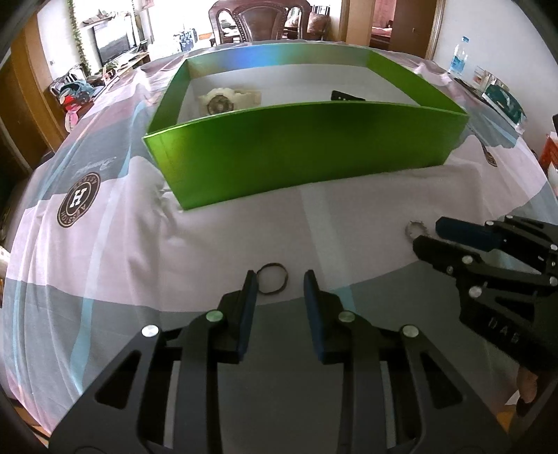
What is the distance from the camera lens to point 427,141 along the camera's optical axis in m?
0.152

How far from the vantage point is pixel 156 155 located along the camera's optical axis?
0.110 meters

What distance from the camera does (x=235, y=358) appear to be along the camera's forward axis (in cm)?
6.5

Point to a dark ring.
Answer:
(273,278)

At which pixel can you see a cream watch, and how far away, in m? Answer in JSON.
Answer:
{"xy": [223, 101], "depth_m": 0.199}

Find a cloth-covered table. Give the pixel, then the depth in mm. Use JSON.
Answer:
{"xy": [105, 244], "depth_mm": 144}

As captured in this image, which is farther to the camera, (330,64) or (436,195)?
(330,64)

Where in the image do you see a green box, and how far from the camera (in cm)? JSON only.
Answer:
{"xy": [307, 154], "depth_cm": 14.1}

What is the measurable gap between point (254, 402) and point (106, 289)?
0.449ft

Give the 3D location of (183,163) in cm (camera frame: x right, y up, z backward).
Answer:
(-6.0, 3.6, -12.1)

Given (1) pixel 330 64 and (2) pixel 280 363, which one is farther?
(1) pixel 330 64

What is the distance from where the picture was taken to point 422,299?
12.0 centimetres

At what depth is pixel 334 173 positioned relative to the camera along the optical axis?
16.3 centimetres

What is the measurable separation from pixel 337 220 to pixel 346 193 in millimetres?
27

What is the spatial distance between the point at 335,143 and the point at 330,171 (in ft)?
0.092

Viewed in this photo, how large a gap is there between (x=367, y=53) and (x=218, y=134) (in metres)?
0.308

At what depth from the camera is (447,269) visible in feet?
0.331

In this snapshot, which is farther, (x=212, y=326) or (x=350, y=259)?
(x=350, y=259)

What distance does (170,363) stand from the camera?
0.202ft

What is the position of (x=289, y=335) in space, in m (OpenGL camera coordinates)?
(0.006, -0.067, -0.113)

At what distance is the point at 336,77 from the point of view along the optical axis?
0.275m
